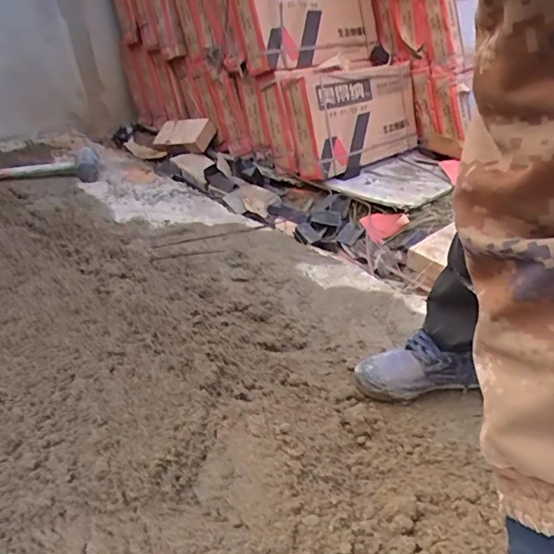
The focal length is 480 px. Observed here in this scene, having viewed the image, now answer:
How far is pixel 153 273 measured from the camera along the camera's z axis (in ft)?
3.228

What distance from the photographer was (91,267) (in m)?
0.925

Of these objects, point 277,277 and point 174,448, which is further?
point 277,277

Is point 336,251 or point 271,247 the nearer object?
point 271,247

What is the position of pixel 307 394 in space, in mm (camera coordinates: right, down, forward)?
(48, 187, 755)

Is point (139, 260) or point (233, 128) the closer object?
point (139, 260)

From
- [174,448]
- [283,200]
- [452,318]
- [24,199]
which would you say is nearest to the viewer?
[174,448]

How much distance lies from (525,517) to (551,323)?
5.06 inches

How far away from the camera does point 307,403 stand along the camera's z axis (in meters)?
0.734

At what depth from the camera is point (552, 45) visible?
22.2cm

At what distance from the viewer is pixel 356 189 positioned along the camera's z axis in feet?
4.922

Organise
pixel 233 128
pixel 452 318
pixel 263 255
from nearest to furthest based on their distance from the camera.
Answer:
pixel 452 318, pixel 263 255, pixel 233 128

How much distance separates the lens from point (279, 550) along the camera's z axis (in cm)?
47.5

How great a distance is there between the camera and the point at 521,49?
230 millimetres

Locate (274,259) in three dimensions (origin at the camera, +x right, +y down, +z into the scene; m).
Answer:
(-0.007, -0.043, 1.158)

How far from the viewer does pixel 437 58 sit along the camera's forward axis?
67.04 inches

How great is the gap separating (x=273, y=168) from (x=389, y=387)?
38.48 inches

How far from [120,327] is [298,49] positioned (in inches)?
45.32

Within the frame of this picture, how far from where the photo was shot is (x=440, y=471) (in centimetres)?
66.6

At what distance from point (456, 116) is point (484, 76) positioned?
1.630m

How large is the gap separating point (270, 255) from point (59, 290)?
0.512 meters

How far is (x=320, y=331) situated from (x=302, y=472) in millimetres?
440

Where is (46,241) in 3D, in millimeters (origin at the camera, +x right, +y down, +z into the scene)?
(-474, -73, 980)
